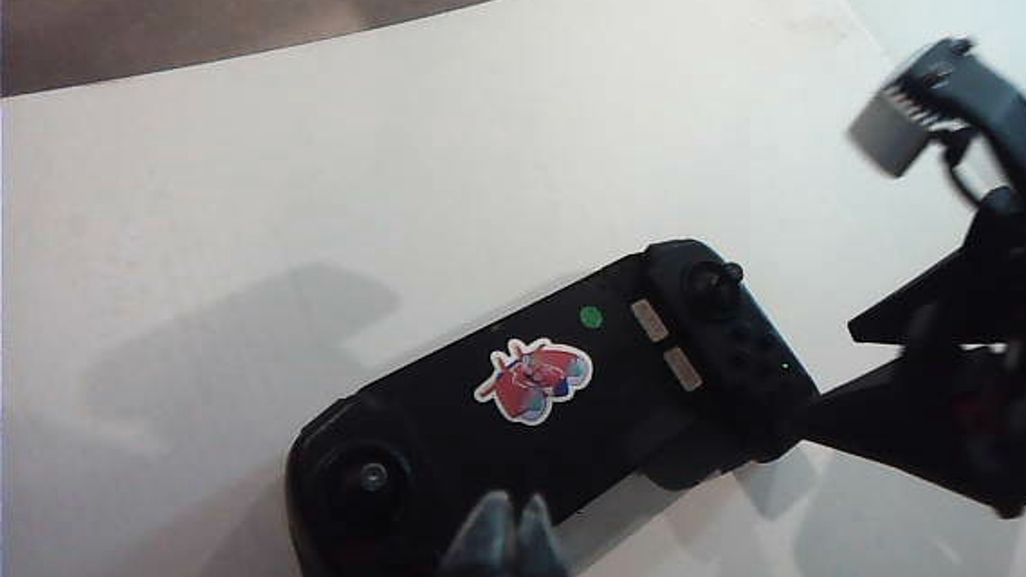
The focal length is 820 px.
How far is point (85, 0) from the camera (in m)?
1.138
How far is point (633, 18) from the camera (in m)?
0.504
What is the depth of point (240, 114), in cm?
36.7
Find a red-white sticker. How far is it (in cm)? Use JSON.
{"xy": [536, 379], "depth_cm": 33.3}
